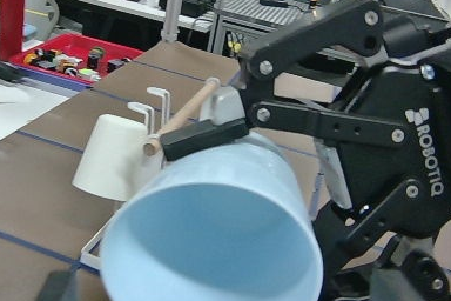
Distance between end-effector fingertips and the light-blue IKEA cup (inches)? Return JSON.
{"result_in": 3.2}
